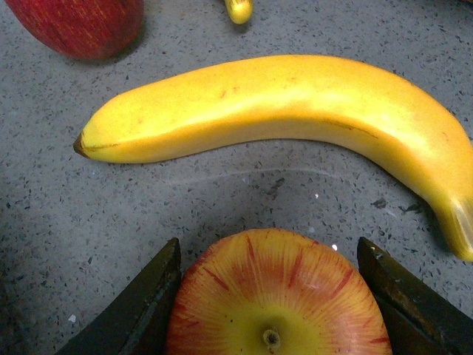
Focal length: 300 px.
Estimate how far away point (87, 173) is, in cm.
15.8
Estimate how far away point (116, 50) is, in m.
0.18
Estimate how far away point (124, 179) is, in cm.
15.6
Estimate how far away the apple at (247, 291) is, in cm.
7.8
